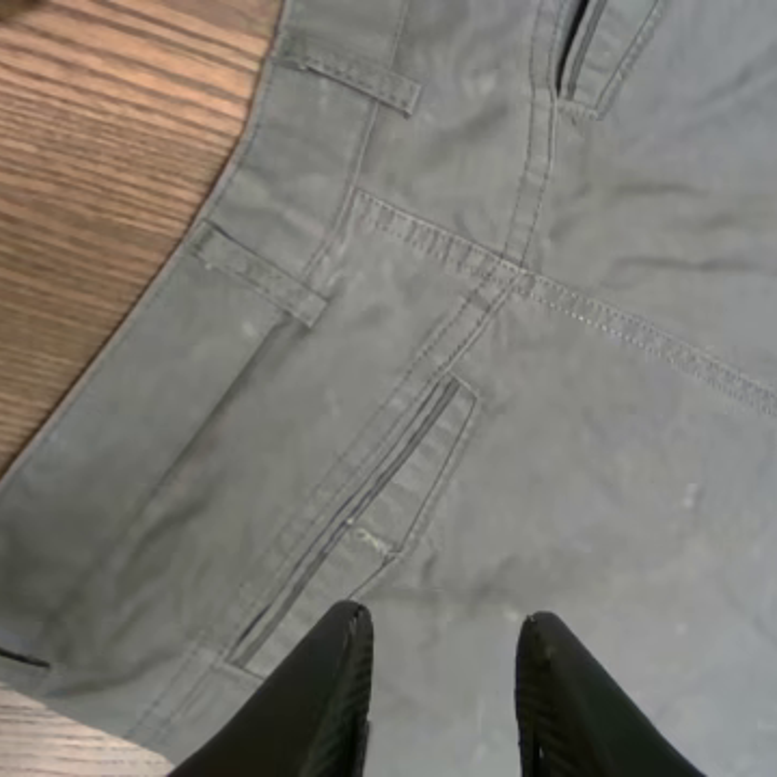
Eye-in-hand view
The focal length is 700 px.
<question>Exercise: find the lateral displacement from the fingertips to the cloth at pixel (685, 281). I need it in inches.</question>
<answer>Maybe 3.8 in right.</answer>
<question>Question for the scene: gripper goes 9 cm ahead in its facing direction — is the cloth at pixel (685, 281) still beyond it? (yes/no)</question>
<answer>Yes</answer>
